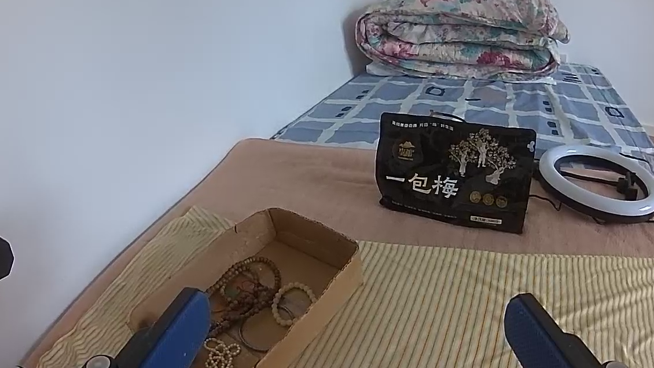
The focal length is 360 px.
Prompt: In which direction, right or left, would the black snack bag at (445, 170) travel across the frame if it were taken away from the middle?
Response: Right.

Prompt: After a pan to centre the black snack bag at (445, 170) that stops halfway, on which side of centre does the black snack bag at (445, 170) remain, right or left?
Response: Right.

